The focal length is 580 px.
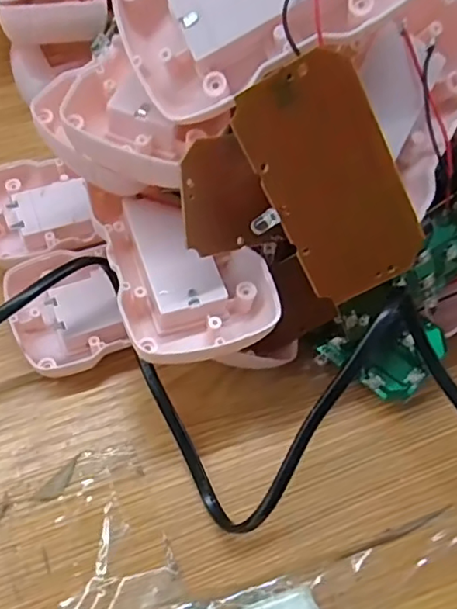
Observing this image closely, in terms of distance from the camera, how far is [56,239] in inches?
10.06

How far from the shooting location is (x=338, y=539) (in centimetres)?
22.1

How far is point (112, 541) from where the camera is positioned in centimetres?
20.8

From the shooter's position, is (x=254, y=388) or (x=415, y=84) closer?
(x=415, y=84)

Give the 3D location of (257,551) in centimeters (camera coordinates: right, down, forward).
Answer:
(1.0, 9.3, 21.5)

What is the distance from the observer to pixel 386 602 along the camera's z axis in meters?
0.211

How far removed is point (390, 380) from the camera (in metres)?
0.245

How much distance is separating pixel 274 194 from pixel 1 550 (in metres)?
0.159

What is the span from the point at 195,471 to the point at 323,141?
0.422ft

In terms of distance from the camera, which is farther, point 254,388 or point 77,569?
point 254,388

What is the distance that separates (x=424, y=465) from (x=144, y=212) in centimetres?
15.2

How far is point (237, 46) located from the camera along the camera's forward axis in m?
0.192

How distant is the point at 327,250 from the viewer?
194 mm

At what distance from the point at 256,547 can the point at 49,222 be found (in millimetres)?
165

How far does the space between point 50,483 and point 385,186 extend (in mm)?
161

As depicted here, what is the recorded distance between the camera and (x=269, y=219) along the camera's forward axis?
0.617ft

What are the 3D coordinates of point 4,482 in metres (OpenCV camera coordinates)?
(-0.087, 0.069, 0.214)

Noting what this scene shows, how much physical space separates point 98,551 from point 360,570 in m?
0.097

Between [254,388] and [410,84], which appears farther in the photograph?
[254,388]

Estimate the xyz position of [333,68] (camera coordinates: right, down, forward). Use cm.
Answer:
(2.9, -6.7, 17.4)

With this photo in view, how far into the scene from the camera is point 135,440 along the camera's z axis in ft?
0.752
